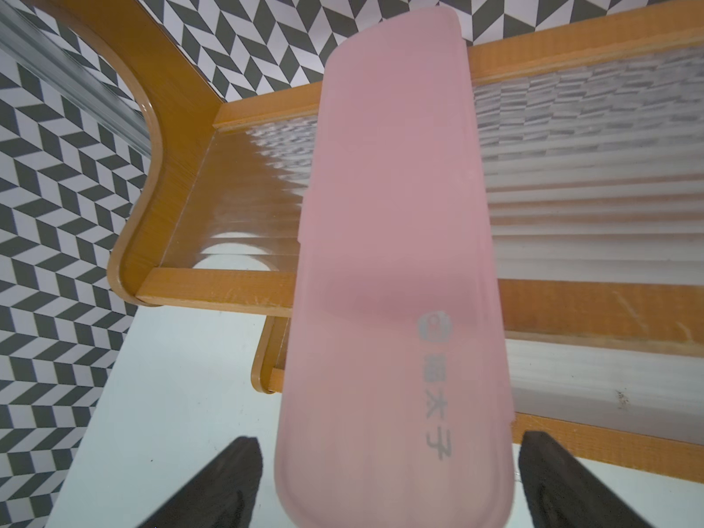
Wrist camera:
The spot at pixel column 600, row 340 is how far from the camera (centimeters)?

Looks like 8.9 centimeters.

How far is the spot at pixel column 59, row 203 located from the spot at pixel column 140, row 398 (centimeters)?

I get 27.3 centimeters.

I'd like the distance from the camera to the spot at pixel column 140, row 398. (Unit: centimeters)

It's 35.7 centimeters away.

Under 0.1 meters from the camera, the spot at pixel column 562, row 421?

no

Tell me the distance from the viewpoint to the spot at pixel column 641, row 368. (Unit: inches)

About 7.6 inches.

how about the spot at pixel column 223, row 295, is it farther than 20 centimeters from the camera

no

